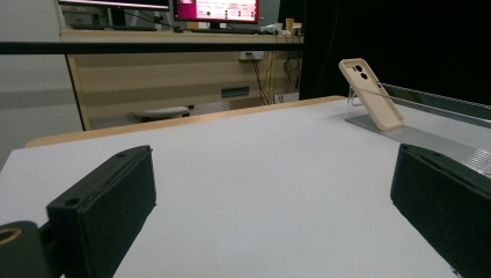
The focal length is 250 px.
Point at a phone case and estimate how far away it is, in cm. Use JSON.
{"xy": [387, 118], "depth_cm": 48.1}
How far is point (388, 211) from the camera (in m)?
0.260
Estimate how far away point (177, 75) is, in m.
1.481
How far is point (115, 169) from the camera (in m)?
0.072
